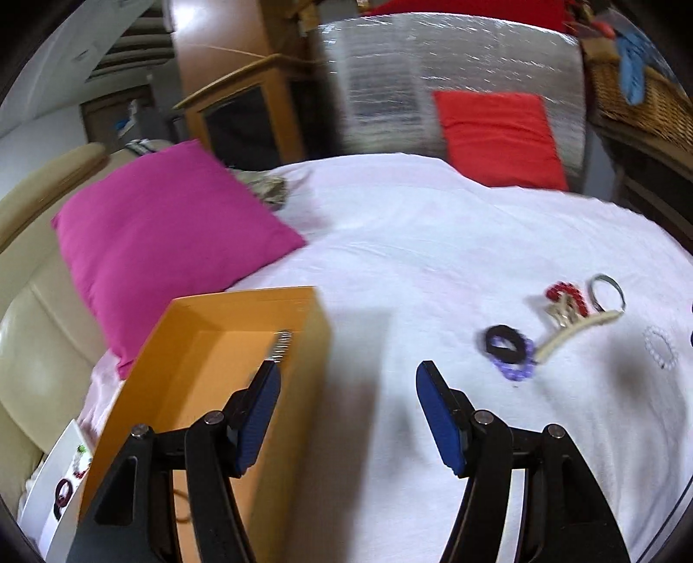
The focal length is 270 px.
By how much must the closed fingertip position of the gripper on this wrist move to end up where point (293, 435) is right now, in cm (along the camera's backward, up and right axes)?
(-3.3, -6.0, -3.6)

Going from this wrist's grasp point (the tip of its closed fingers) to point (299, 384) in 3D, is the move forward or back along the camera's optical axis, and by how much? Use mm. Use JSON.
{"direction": "forward", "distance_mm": 50}

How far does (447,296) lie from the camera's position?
0.280 metres

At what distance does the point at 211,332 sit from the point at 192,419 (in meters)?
0.121

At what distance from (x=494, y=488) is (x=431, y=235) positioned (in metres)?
0.391

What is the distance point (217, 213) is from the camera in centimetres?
37.2

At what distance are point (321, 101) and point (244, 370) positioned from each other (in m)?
0.963

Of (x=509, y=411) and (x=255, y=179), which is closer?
(x=509, y=411)

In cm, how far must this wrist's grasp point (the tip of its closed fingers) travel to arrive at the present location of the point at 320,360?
10.1

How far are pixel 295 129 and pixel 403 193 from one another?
0.463m

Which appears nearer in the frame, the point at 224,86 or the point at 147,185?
the point at 147,185

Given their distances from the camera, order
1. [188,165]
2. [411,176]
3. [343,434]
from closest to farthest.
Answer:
[343,434] < [188,165] < [411,176]

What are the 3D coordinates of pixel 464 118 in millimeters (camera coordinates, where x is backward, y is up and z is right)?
(-640, 566, 373)

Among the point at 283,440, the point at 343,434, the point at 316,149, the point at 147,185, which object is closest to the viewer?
the point at 283,440

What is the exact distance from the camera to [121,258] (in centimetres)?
26.8

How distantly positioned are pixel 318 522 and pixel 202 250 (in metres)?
0.360

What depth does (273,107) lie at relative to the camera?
0.647 metres

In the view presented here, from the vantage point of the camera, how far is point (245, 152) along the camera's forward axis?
0.774 m

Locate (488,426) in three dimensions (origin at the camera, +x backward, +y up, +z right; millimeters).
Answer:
(-68, -41, 45)

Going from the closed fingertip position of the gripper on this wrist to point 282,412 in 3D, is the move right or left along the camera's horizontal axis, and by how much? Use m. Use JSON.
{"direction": "left", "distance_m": 0.040}

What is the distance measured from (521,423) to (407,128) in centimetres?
96.5

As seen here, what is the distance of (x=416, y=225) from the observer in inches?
17.27

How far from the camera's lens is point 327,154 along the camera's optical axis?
2.922ft

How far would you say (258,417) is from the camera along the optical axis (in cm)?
8.3

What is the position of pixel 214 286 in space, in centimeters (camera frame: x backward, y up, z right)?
(-35.8, 1.7, -19.3)

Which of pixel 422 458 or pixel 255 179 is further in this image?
pixel 255 179

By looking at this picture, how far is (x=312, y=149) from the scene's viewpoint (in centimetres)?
81.5
